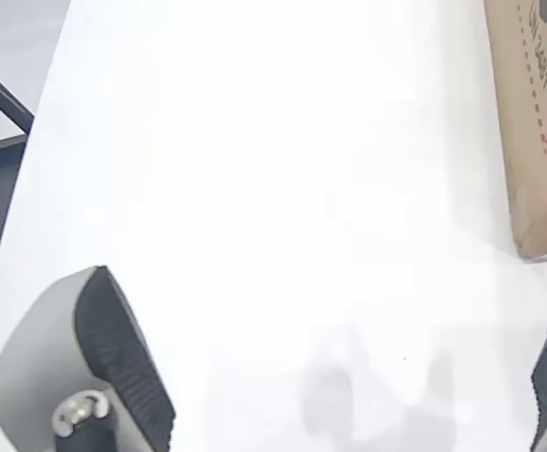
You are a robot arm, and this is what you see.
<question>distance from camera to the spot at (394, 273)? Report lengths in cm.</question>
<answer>The camera is 24.4 cm from the spot at (394, 273).</answer>
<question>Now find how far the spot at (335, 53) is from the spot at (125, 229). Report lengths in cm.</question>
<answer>About 19.1 cm apart.</answer>
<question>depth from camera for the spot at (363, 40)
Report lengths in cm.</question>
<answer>The spot at (363, 40) sits about 33.3 cm away.</answer>
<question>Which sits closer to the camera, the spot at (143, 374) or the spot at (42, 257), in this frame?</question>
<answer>The spot at (143, 374) is closer to the camera.</answer>
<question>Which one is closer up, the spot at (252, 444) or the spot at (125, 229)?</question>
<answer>The spot at (252, 444) is nearer the lens.</answer>
